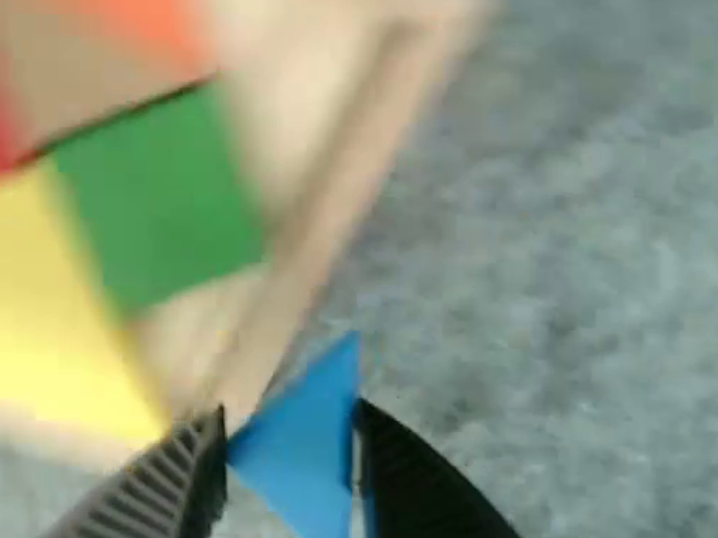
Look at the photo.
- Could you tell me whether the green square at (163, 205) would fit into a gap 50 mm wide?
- yes
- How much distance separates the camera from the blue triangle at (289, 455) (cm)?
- approx. 11.8 cm
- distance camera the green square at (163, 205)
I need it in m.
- approx. 0.111 m
